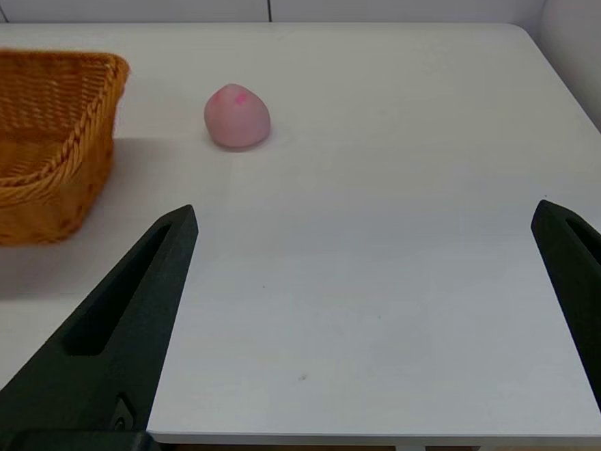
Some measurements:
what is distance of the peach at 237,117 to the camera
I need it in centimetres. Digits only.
42.0
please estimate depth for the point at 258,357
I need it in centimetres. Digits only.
27.8
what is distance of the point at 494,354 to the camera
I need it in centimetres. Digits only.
27.0
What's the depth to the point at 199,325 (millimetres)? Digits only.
297
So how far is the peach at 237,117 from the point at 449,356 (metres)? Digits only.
0.282
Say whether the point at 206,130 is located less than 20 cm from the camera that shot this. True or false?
false
